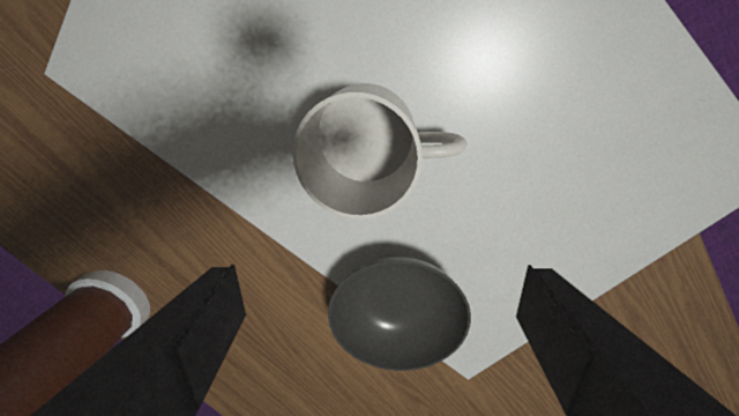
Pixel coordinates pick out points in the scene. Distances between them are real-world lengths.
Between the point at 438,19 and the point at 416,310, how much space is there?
0.293m

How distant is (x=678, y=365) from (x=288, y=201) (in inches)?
19.54

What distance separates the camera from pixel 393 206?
0.245 m

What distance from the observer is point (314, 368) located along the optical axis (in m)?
0.438

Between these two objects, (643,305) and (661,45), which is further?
(643,305)

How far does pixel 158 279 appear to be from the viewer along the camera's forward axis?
15.43 inches

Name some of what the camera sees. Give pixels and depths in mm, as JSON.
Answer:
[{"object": "bowl", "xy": [400, 314], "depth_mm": 384}, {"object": "mug", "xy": [364, 151], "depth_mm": 305}]

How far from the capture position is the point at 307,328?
40.9cm

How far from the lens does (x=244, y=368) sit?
447mm

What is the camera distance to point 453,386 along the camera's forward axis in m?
0.434

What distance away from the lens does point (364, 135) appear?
11.77 inches

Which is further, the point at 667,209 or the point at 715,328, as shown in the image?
the point at 715,328

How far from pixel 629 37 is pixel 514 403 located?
0.436 m

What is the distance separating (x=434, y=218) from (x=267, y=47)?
219 millimetres

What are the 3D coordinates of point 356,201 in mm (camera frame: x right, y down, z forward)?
(-11, -5, 273)

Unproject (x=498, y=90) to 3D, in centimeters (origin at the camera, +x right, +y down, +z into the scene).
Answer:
(10.9, -10.0, 27.9)

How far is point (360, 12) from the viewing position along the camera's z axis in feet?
0.859

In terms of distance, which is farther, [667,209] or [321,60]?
[667,209]
